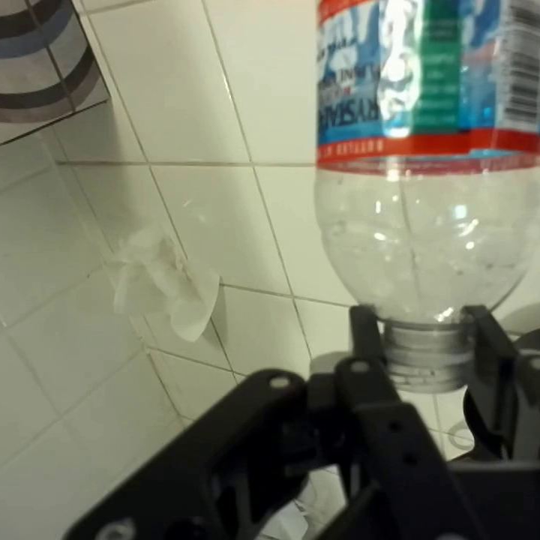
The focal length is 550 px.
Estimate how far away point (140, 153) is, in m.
0.434
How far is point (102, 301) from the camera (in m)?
0.574
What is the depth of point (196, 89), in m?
0.363
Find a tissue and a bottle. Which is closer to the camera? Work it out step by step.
Tissue: at (167, 283), depth: about 47.1 cm
Bottle: at (437, 66), depth: about 11.5 cm
Compare the depths: 11.5 < 47.1
Closer: bottle
